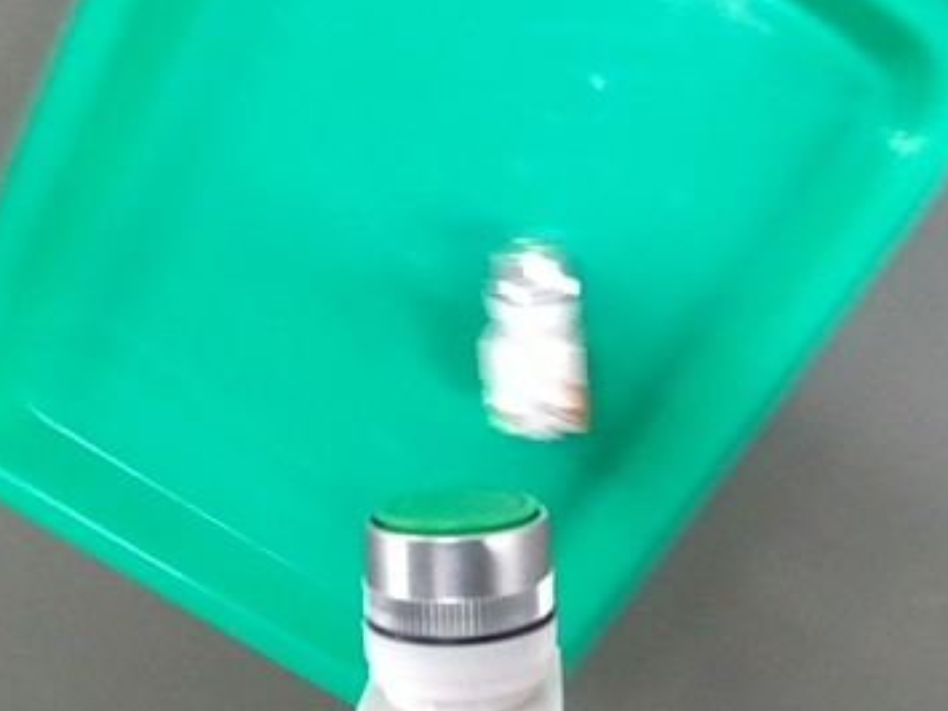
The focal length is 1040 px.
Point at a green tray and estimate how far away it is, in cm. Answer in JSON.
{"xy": [396, 28], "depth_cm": 35.2}
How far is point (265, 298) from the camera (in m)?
0.390
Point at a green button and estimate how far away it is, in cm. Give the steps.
Pixel: (449, 514)
Edge pixels: (375, 513), (538, 513)
Size in pixels = 538 - 375 = 163 px
Physical size ≈ 2.3 cm
Distance = focal length · physical size / size in pixels = 1040 · 2.3 / 163 = 14.7 cm
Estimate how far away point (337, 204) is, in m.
0.375
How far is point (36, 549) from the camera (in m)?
0.440
